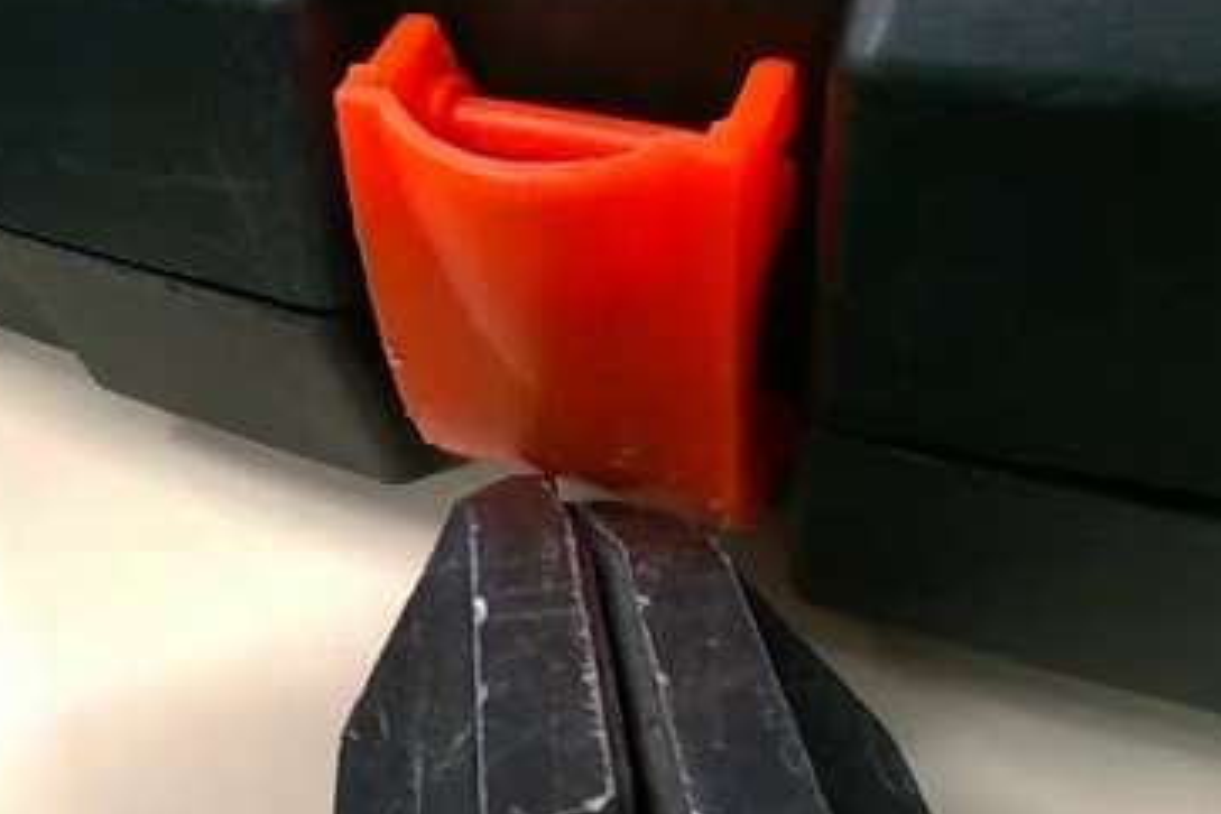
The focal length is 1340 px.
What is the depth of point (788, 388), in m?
0.084
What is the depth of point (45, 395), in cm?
13.8
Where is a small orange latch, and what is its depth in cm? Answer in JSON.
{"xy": [570, 301], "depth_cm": 7.6}
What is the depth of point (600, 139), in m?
0.077
